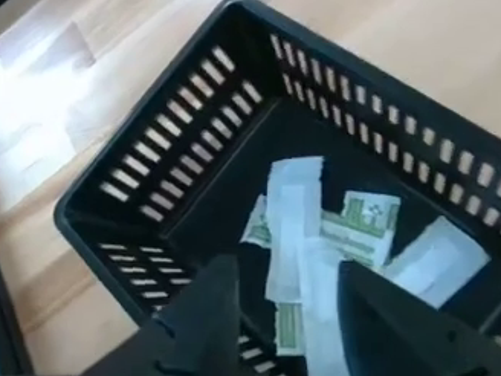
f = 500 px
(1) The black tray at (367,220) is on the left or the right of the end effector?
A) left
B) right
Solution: B
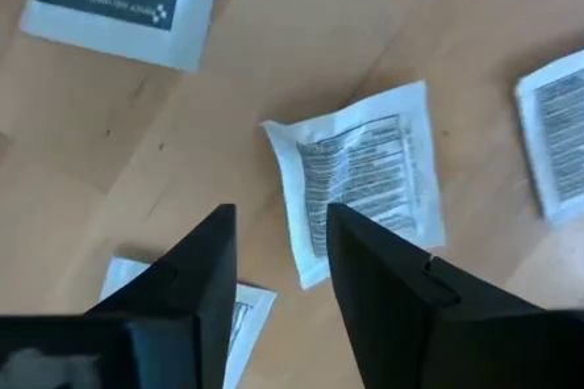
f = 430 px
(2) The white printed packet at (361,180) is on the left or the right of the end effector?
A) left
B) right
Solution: B
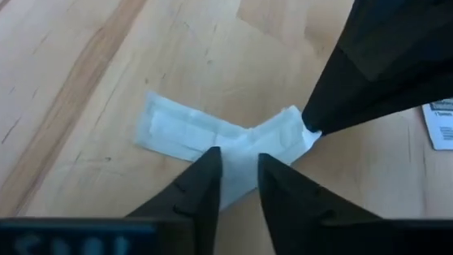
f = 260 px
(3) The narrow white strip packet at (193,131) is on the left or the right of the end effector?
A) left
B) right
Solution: A
